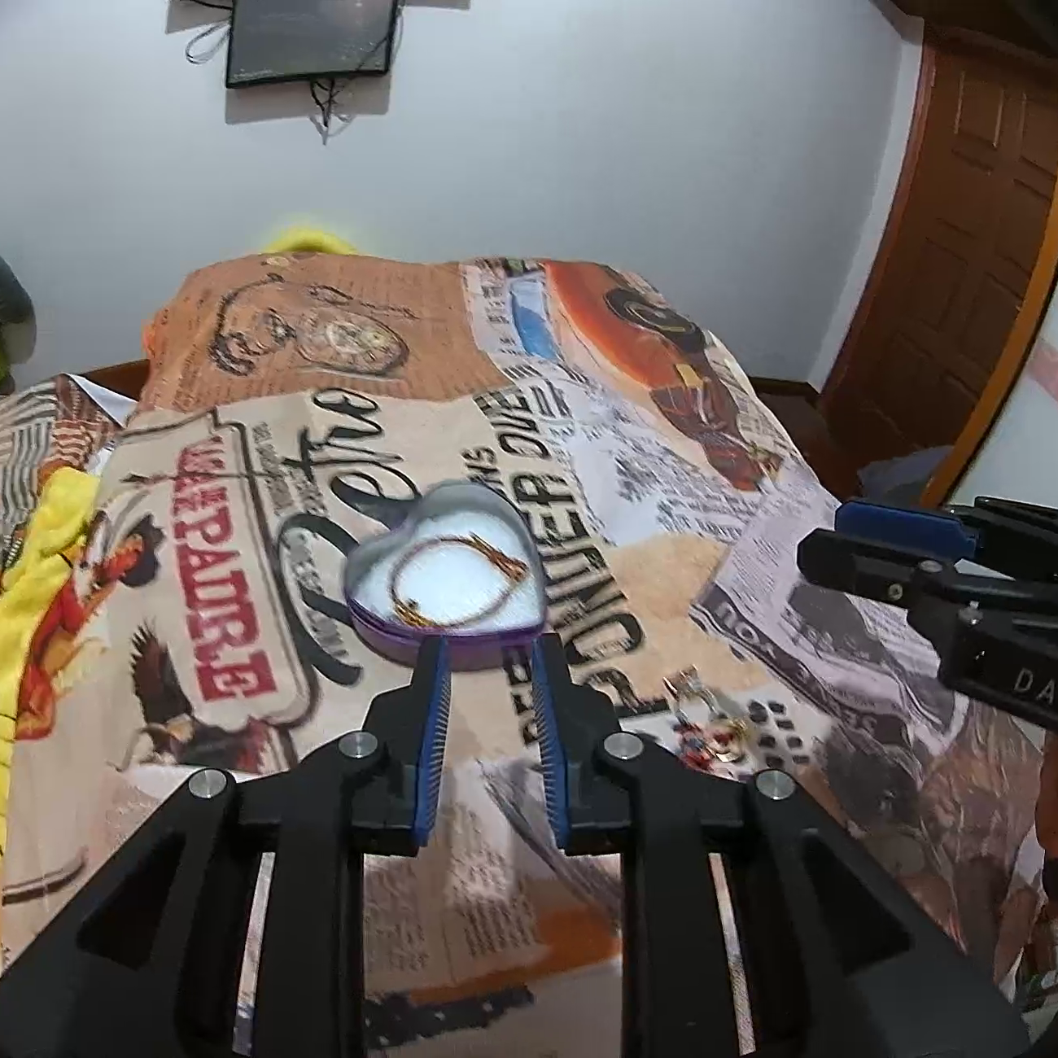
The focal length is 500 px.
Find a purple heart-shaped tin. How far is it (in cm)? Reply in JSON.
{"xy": [446, 570], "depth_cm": 25.3}
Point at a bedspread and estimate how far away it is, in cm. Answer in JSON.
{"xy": [655, 504], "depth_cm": 31.1}
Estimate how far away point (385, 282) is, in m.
0.63
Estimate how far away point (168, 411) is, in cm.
38.2
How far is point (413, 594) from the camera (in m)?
0.24
